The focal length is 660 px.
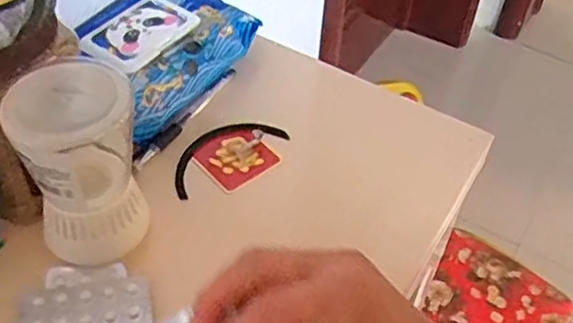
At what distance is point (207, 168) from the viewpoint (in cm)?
53.3

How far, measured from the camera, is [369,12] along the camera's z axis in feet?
6.736

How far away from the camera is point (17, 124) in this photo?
14.52 inches

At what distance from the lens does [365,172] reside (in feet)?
2.100

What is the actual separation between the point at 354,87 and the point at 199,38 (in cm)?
15.2

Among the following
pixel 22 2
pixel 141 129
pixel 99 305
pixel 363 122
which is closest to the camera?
pixel 22 2

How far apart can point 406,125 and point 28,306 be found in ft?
1.159

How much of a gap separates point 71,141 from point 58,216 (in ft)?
0.239

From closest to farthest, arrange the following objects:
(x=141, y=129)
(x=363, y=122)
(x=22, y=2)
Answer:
(x=22, y=2) → (x=141, y=129) → (x=363, y=122)

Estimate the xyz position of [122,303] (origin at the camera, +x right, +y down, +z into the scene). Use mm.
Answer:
(-109, 94, 439)

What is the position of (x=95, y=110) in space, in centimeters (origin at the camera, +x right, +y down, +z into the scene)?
(-11.3, -3.1, 39.1)

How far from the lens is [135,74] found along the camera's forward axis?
20.44 inches

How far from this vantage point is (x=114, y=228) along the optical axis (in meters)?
0.444

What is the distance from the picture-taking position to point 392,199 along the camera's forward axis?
63.9 cm

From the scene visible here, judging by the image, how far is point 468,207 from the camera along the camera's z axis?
164.7cm

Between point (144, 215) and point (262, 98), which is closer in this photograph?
point (144, 215)

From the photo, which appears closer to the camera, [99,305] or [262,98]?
[99,305]

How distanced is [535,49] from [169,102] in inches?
71.80

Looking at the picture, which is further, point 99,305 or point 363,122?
point 363,122

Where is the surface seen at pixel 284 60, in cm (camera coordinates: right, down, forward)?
(-0.2, -9.6, 63.0)

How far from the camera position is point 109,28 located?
54.9 cm

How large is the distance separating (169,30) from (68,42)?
129 millimetres

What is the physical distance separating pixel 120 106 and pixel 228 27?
0.191m
